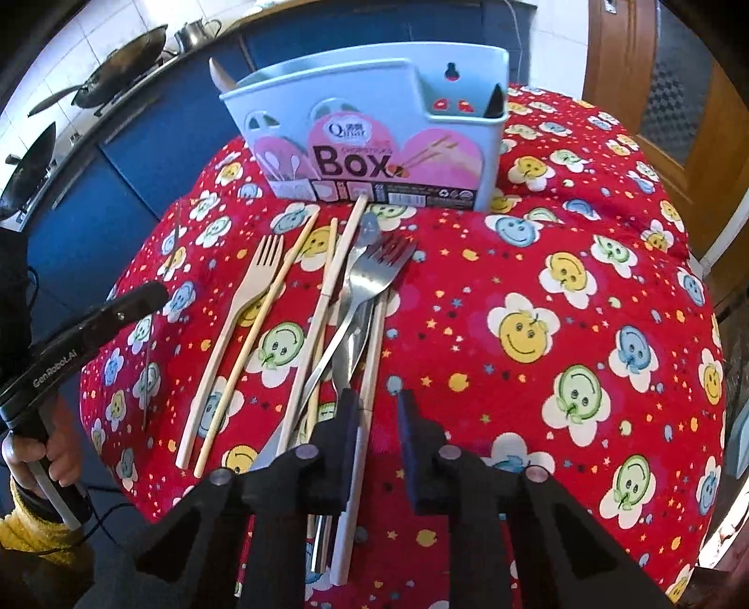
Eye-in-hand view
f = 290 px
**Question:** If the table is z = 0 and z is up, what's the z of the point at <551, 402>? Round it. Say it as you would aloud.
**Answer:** Zero centimetres

